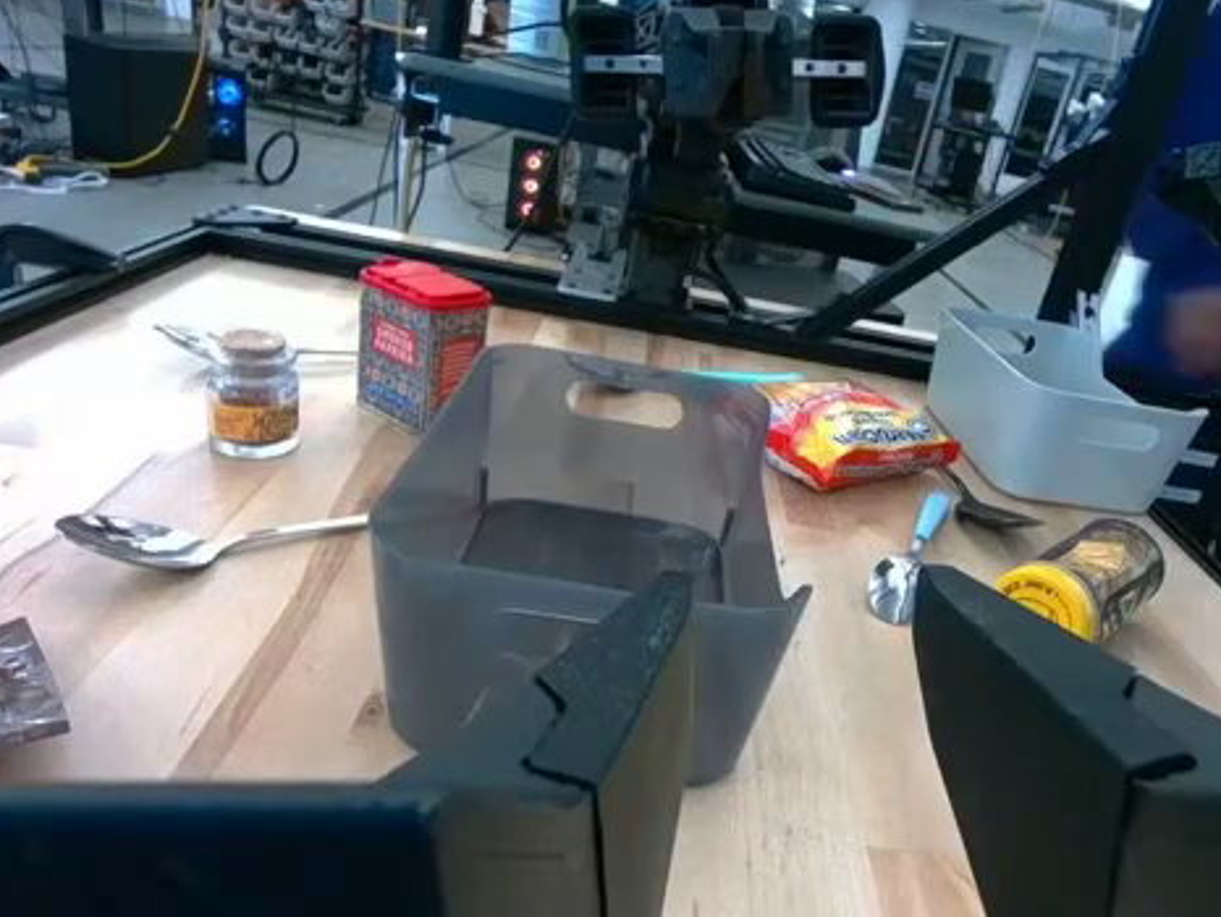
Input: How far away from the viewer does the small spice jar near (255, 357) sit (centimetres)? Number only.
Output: 40.5
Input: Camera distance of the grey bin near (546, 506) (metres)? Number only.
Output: 0.433
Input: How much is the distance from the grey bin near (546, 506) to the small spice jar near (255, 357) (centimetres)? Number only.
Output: 15.5
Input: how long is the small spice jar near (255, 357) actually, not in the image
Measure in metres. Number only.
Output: 0.062
